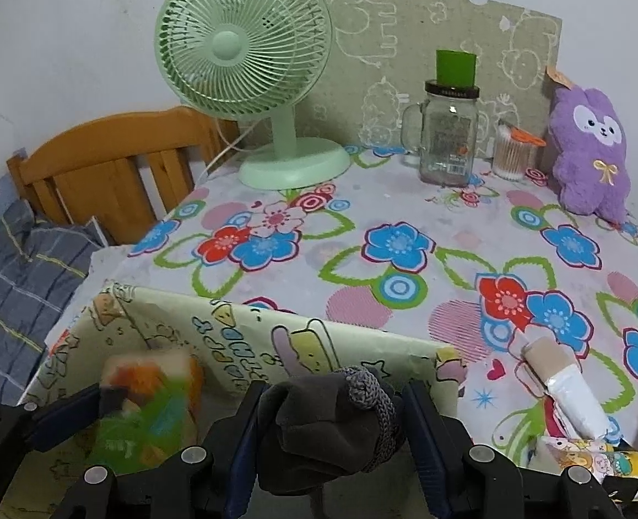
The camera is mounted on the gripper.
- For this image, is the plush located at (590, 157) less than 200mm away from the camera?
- No.
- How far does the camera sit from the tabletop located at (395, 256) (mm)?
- Around 326mm.
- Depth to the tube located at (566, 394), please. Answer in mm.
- Around 176mm.
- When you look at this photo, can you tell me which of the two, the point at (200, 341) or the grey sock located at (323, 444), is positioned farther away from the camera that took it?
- The point at (200, 341).
